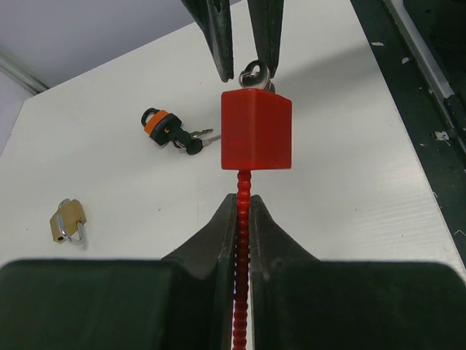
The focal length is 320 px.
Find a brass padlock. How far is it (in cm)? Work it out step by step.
Location: (68, 221)
Endpoints: (66, 240), (70, 200)
Span in the image = √((70 − 66)² + (240 − 200)²) = 40 px
Real span ≈ 5.6 cm
Distance from the camera = focal length × real span / span in the image = 320 × 5.6 / 40 = 44.8 cm
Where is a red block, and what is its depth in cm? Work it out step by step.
Location: (257, 116)
Endpoints: (256, 89), (256, 169)
Span in the image = 169 − 89 = 80 px
Real span ≈ 3.0 cm
Distance from the camera = focal length × real span / span in the image = 320 × 3.0 / 80 = 12.0 cm
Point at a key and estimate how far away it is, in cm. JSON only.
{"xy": [196, 144], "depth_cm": 41.3}
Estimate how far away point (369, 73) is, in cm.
36.9
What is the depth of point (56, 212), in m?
0.44
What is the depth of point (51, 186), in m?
0.51
